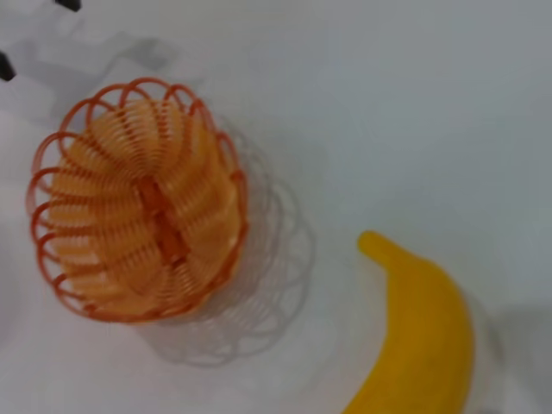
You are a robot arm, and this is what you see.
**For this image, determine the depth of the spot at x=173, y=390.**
11.0 inches

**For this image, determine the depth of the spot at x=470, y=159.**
11.6 inches

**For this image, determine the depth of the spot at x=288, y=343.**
10.7 inches

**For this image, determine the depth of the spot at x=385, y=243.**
11.1 inches

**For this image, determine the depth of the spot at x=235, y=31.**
16.6 inches

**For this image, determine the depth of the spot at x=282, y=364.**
10.6 inches

